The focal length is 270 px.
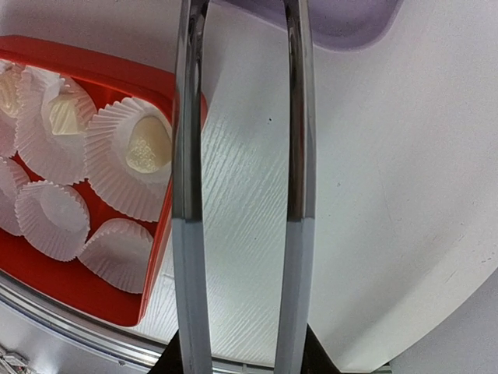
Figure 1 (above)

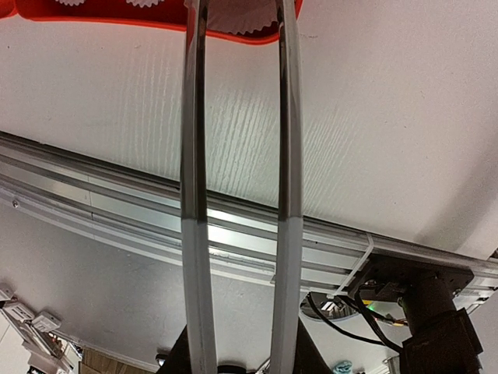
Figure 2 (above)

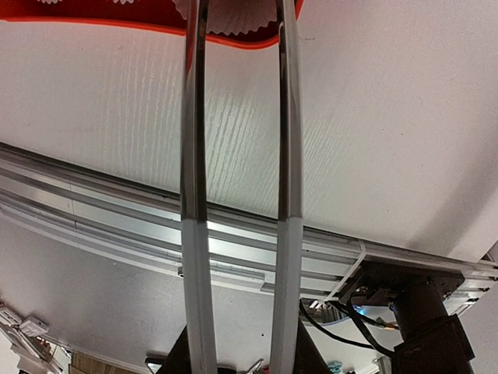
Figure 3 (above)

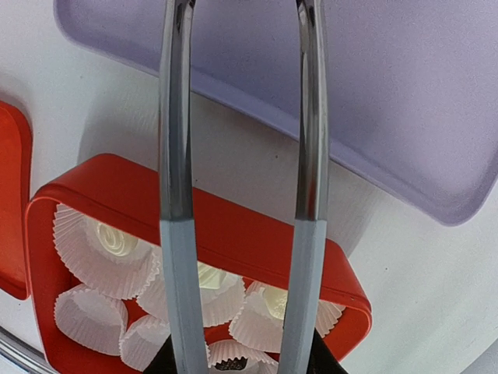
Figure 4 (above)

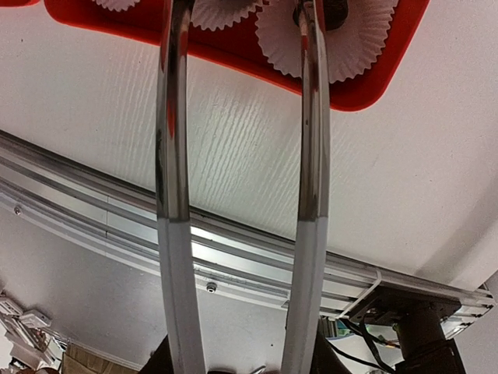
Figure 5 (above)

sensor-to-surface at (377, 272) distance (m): 0.265
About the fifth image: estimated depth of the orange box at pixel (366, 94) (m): 0.119
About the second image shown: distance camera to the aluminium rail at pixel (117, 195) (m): 0.239
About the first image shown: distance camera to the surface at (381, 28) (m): 0.120
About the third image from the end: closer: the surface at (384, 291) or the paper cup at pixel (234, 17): paper cup at pixel (234, 17)
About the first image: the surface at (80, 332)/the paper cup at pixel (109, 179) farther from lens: surface at (80, 332)
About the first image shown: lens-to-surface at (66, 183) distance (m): 0.159
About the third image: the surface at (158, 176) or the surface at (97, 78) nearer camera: surface at (97, 78)
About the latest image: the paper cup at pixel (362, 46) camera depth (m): 0.131
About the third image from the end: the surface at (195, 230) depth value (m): 0.061
